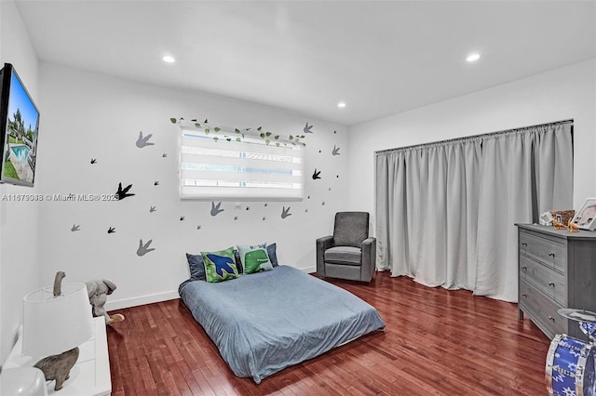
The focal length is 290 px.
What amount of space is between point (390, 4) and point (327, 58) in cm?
91

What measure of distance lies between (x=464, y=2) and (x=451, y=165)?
2.56 metres

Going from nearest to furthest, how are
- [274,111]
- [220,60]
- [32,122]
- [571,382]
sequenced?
[571,382]
[32,122]
[220,60]
[274,111]

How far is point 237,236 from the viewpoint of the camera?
14.0 feet

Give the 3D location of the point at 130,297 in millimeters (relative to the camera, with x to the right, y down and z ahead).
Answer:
(-2013, 1205, 3467)

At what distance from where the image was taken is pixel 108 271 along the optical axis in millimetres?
3352

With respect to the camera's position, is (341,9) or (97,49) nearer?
(341,9)

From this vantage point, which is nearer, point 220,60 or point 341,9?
point 341,9

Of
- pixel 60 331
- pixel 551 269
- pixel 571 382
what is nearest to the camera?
pixel 60 331

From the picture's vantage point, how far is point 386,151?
16.6ft

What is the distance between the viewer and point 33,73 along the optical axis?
2.71m

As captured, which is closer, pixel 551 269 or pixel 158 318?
pixel 551 269

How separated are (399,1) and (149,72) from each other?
8.91 ft

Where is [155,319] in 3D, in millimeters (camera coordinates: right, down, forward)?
(-1545, 1322, 3133)

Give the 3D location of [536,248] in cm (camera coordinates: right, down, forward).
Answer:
(228, 48, 275)

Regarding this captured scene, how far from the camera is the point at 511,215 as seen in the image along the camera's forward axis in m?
3.60

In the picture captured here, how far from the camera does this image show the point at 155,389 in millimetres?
2012

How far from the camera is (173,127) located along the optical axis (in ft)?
12.4

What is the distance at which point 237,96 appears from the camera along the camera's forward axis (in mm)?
4078

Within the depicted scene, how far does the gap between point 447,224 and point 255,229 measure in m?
2.88

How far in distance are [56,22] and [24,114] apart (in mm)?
1079

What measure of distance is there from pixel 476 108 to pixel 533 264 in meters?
2.11

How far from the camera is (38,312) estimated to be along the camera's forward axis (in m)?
1.34
